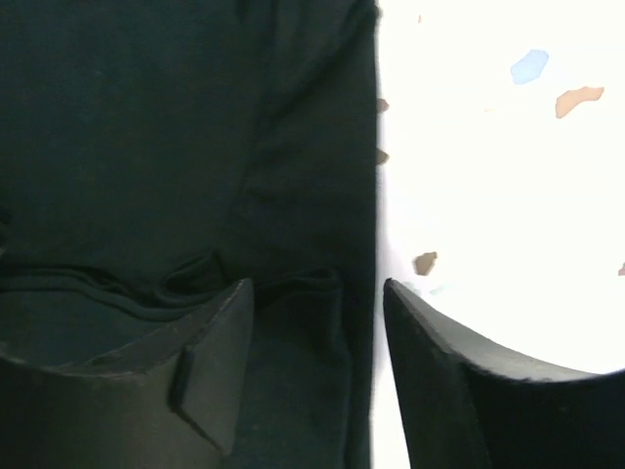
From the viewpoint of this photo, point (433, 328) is 0.092m away.
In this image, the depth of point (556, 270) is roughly 0.161m.
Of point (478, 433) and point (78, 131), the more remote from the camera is point (78, 131).
